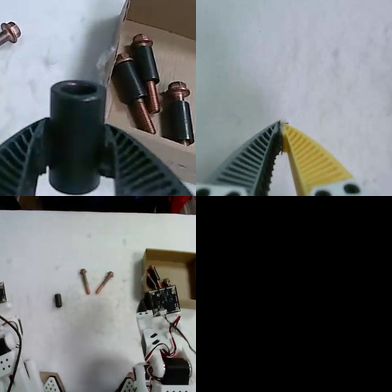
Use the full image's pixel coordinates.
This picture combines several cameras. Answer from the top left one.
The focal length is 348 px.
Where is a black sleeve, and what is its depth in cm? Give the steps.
Pixel: (77, 121)
Edge pixels: (73, 194), (79, 81)
Size in pixels = √((79 - 73)² + (194 - 81)²) = 113 px
Real size ≈ 4.3 cm
Depth = focal length × real size / size in pixels = 348 × 4.3 / 113 = 13.2 cm
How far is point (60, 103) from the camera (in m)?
0.122
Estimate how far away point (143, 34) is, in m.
0.317
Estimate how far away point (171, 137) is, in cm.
29.0
